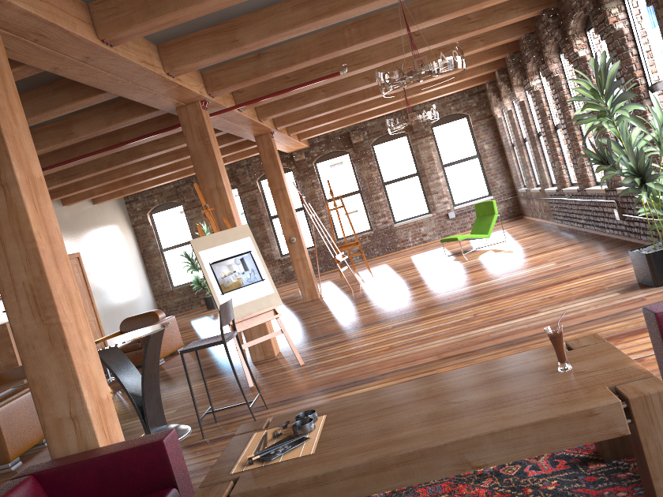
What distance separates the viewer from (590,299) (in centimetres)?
641

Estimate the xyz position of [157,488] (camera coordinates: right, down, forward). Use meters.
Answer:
(-0.86, 1.19, 3.45)

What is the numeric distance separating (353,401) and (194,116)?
5.45 m

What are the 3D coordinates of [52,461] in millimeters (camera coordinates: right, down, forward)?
(-1462, 1114, 3640)

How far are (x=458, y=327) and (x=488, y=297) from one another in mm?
1227

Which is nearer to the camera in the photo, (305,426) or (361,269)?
(305,426)

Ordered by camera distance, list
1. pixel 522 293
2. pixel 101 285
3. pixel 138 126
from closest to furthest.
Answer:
pixel 522 293, pixel 138 126, pixel 101 285

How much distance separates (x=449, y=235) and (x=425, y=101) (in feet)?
11.6

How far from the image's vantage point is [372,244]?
675 inches

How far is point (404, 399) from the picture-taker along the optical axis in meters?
3.09

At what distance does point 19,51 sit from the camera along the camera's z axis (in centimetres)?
467

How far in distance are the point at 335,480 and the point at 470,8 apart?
636cm

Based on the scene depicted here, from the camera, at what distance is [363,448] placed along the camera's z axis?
8.63ft

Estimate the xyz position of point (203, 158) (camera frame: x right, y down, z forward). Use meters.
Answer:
(-1.48, -1.03, 7.99)

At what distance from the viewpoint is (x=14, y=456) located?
6.52 metres

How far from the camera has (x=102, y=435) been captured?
3.76 metres

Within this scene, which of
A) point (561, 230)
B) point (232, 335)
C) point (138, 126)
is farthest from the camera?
point (561, 230)

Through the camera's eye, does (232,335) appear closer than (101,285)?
Yes

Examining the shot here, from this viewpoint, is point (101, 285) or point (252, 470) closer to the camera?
point (252, 470)

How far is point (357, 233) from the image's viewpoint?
17.3 metres

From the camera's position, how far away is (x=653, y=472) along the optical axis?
2.39m

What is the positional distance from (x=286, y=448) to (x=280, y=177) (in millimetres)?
9742

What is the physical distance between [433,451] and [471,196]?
15.0 meters
